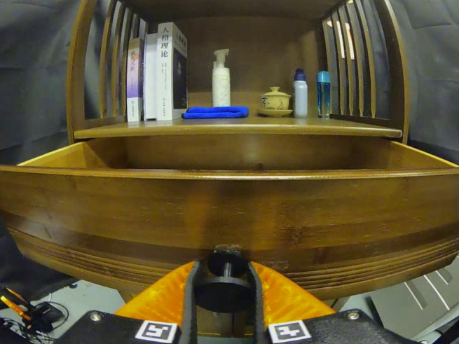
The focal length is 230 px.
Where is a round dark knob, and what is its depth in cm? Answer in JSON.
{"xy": [225, 286], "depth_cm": 11.1}
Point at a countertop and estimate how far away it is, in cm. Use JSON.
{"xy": [238, 127], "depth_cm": 29.8}
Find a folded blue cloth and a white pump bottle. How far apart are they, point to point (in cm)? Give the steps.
Folded blue cloth: at (214, 113), depth ≈ 49.3 cm
White pump bottle: at (221, 79), depth ≈ 51.3 cm
Difference in the image plane ≈ 10.6 cm
Depth difference = 51.3 − 49.3 = 2.0 cm
Straight-line distance = √(difference in the image plane² + depth difference²) = √(10.6² + 2.0²) = 10.8 cm
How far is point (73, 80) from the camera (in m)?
0.30
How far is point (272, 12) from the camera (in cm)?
50.4
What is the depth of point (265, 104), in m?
0.53
